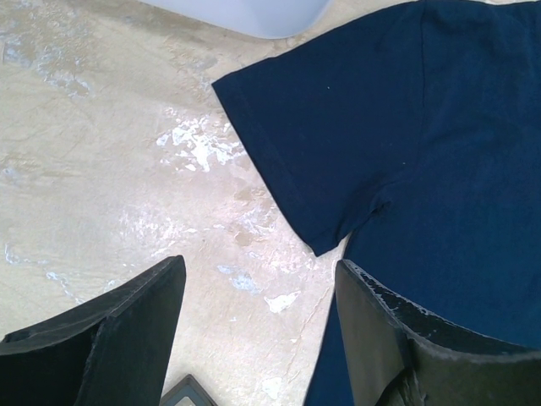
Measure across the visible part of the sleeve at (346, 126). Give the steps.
True size ≈ 17.4 cm
Edges: (259, 172), (422, 88)
Size in the image = √((422 - 259)² + (172 - 88)²) = 183 px
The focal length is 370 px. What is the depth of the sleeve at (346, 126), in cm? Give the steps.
Distance from the camera = focal length · true size / size in the image = 370 · 17.4 / 183 = 35.2 cm
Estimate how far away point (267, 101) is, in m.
0.321
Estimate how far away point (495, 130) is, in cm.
35.2
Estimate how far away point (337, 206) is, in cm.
32.1
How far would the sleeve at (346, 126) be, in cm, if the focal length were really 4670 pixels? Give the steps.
Distance from the camera = focal length · true size / size in the image = 4670 · 17.4 / 183 = 444.0 cm
